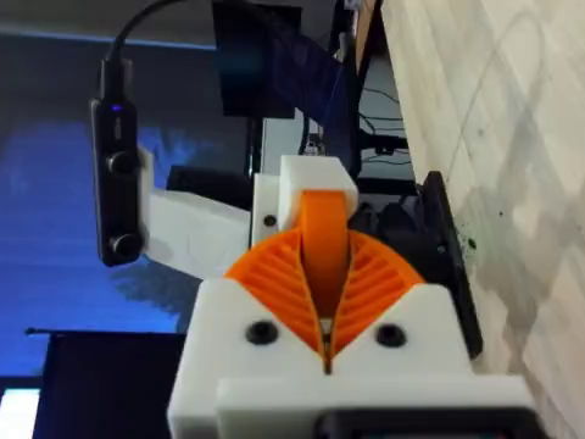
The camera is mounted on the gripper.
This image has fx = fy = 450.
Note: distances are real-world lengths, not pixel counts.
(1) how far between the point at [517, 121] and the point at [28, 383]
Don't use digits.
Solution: eight feet
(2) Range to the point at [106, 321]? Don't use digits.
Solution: eight feet
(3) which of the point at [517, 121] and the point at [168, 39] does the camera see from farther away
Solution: the point at [168, 39]
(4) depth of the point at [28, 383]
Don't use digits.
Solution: seven feet
